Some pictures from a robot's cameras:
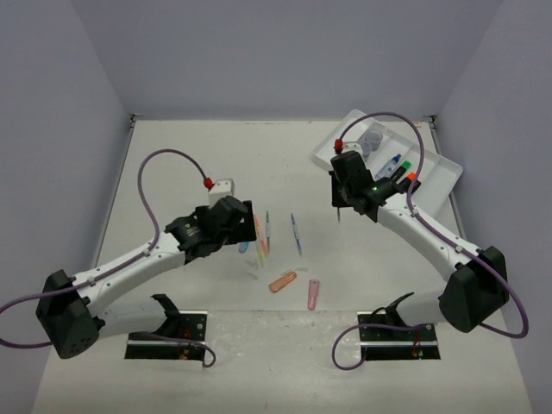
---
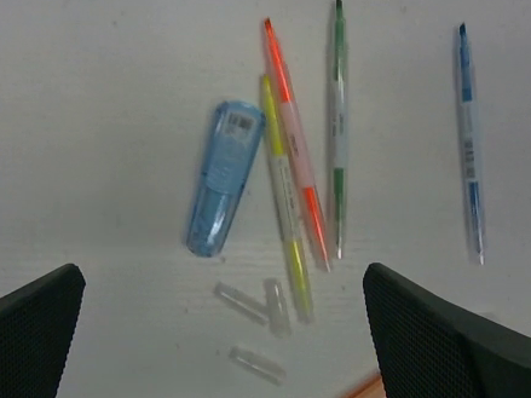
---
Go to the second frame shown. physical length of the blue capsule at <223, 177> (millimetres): 85
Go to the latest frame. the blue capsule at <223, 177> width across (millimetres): 25
